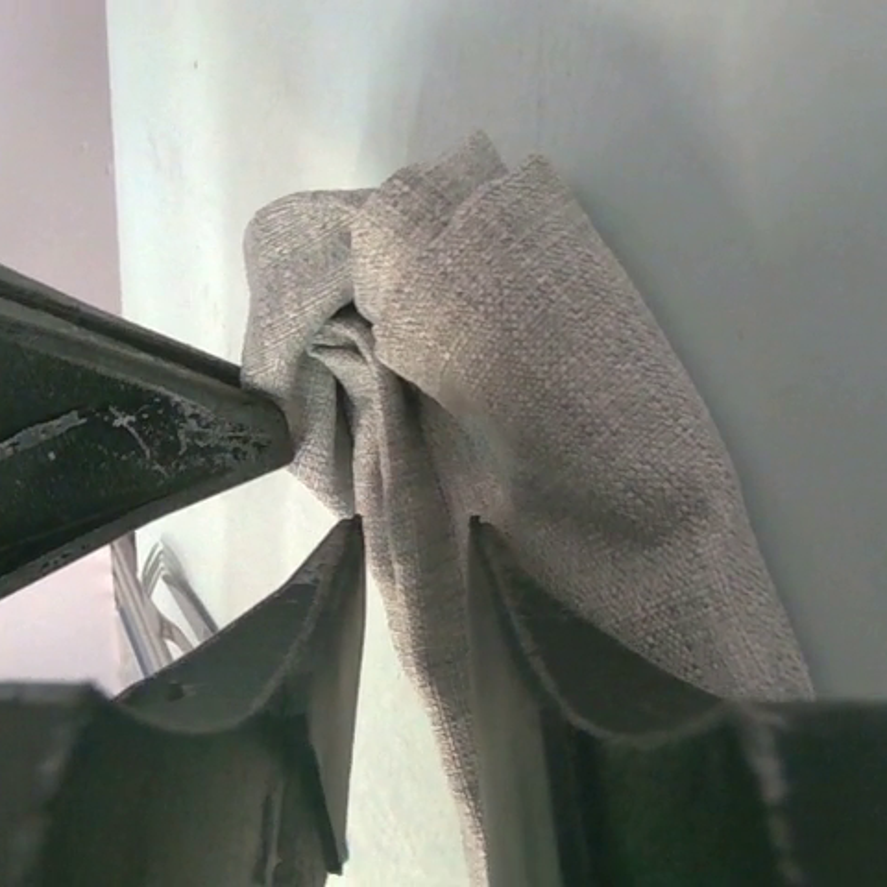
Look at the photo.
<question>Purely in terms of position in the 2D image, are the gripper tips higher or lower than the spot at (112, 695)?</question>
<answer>higher</answer>
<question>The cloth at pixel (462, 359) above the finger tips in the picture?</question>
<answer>yes</answer>
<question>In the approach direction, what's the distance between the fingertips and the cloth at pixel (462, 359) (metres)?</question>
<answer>~0.010 m</answer>
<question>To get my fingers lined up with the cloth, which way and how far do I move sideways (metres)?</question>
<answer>right by 0.008 m</answer>
